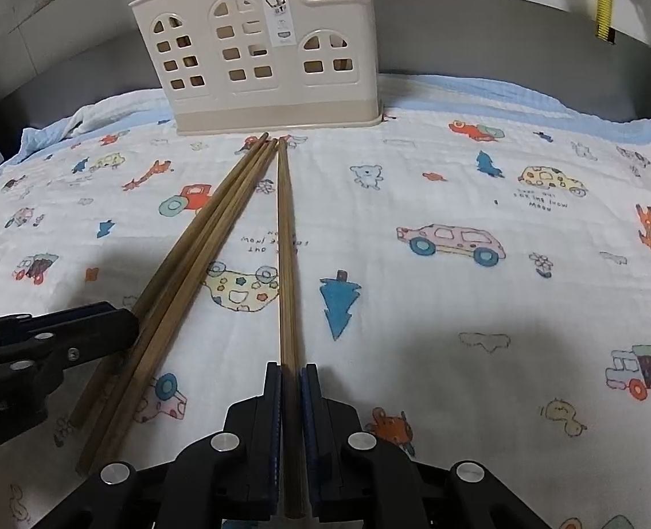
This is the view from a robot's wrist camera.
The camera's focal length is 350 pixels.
In this photo, does the spot at pixel (x=488, y=268) lie less than 30 centimetres from the point the shot was taken from?
Answer: yep
Estimate the distance between the camera and the spot at pixel (x=155, y=220).
Answer: approximately 21.0 centimetres
How far is the spot at pixel (x=408, y=57) from me, looking through this camera?
Answer: approximately 32.2 centimetres
